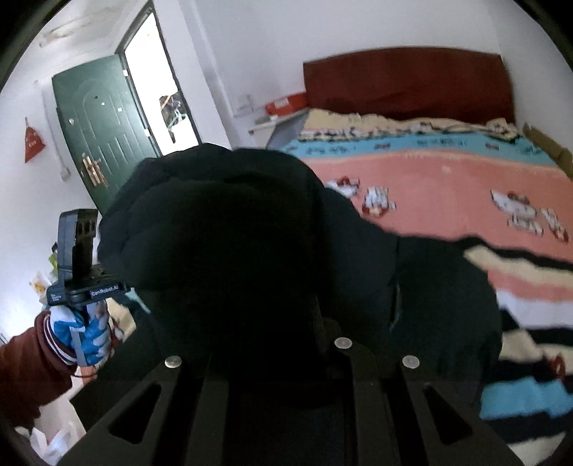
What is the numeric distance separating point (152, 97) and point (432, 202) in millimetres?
2477

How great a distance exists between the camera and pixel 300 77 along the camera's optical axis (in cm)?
137.9

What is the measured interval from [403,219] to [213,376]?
1.622 feet

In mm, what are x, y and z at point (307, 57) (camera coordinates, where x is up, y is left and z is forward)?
(1419, -123, 1234)

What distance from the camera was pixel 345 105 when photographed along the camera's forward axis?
4.163 ft

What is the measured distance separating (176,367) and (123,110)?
2285mm

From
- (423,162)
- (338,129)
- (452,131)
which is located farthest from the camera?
(338,129)

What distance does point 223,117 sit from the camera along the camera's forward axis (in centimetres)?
118.3

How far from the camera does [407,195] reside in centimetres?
52.1

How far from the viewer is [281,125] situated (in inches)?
54.84

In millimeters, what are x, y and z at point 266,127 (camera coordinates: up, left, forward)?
(769, 159, 1315)

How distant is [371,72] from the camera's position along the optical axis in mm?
1044

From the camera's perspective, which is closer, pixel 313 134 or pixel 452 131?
pixel 452 131

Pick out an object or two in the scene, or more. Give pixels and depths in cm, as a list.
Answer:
- bedspread [447,186]: 49.7 cm

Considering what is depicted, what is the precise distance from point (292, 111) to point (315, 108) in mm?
184

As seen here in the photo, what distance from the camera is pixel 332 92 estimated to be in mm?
1258

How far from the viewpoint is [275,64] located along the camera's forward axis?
1369 mm

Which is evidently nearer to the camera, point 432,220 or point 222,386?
point 222,386
